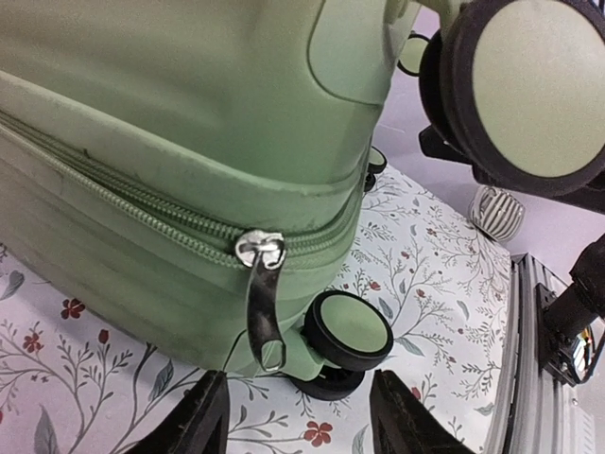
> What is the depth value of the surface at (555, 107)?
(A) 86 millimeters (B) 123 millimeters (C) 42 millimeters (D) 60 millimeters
D
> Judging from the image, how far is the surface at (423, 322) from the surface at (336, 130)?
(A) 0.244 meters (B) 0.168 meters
A
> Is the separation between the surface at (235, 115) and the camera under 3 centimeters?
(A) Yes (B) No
B
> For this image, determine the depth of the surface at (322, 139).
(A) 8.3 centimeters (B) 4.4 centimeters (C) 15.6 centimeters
A
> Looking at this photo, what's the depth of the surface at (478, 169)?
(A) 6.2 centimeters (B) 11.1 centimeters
B
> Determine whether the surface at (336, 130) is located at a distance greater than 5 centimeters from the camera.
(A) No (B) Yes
B
